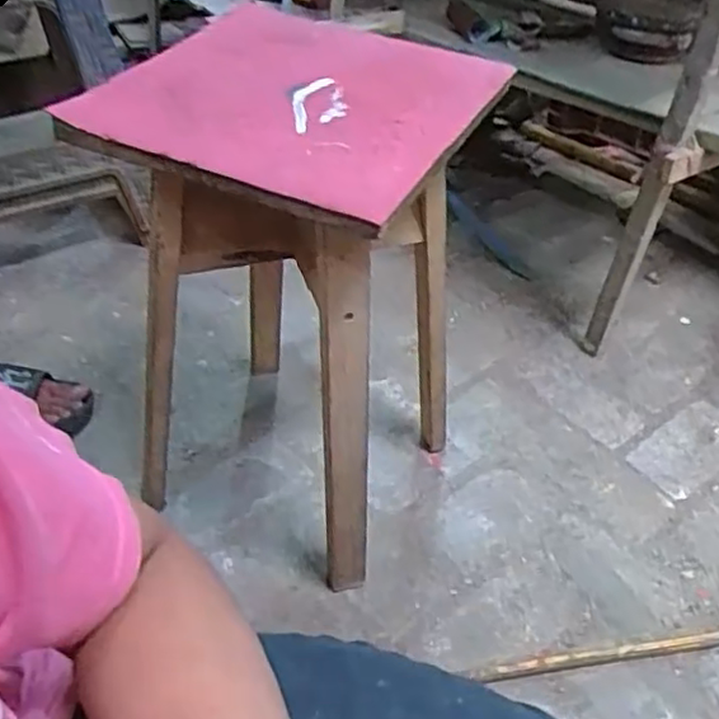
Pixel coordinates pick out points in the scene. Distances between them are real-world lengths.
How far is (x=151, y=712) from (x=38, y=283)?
104.7 centimetres

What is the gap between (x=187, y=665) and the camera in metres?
0.333

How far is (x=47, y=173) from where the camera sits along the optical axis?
1.142 m

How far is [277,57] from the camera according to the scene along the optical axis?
0.646m

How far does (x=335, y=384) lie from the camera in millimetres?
669

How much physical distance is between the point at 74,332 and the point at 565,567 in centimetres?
77.4

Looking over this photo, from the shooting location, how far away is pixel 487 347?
1143mm

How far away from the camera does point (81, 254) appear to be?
1.257 m

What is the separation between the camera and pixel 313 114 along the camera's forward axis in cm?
59.1

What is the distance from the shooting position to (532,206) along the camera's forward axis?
5.059ft

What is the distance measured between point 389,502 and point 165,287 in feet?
1.299

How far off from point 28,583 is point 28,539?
0.020 m

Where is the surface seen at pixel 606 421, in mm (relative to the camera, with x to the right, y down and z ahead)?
(350, 87, 1064)

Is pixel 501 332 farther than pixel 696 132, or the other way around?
pixel 501 332

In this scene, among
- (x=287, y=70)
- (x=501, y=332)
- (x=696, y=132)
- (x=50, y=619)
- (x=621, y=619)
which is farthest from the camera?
(x=501, y=332)

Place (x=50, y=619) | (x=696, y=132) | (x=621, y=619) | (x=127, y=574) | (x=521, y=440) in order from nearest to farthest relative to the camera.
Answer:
1. (x=50, y=619)
2. (x=127, y=574)
3. (x=621, y=619)
4. (x=696, y=132)
5. (x=521, y=440)

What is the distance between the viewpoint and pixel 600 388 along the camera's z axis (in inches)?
43.72

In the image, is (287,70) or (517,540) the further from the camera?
(517,540)

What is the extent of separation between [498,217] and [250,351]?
26.48 inches

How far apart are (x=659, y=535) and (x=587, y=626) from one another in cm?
17.2

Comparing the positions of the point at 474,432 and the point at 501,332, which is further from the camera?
the point at 501,332

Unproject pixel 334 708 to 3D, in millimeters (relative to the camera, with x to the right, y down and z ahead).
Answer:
(-12, 163, 349)

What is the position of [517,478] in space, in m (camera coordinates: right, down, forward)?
(0.206, 0.155, 0.978)
